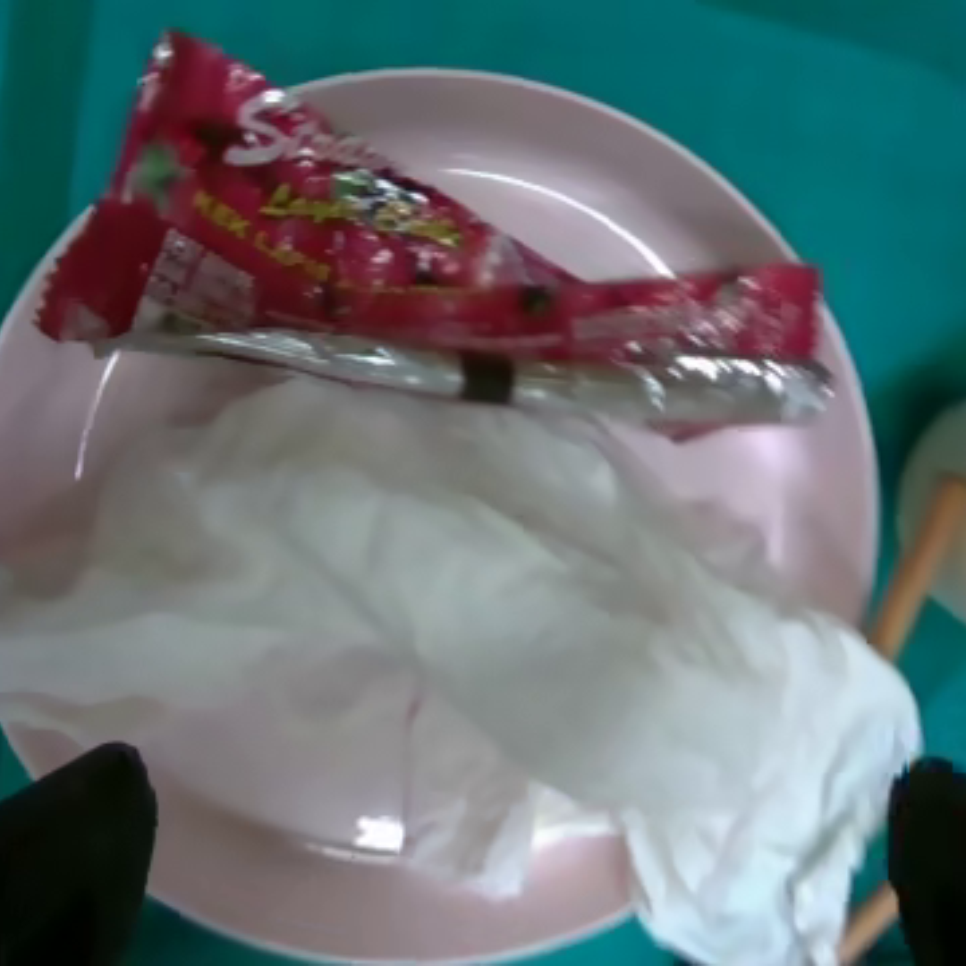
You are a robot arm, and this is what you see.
Euclidean distance, fingertips → the larger pink plate at x=760, y=489, in cm? Number only.
12.9
How far apart sideways are the gripper tips and the red-and-white snack wrapper at x=417, y=269, and in what direction, in cm?
1.9 to the left
Figure out the distance from the fingertips to the crumpled white napkin at x=468, y=631. (in cm) Number only.
5.4
would 4 cm of forward travel leave the gripper short of the red-and-white snack wrapper at x=417, y=269
Yes or no?
Yes.
in my own camera frame should I move up or down so I'm pointing straight at the red-and-white snack wrapper at x=417, y=269
up
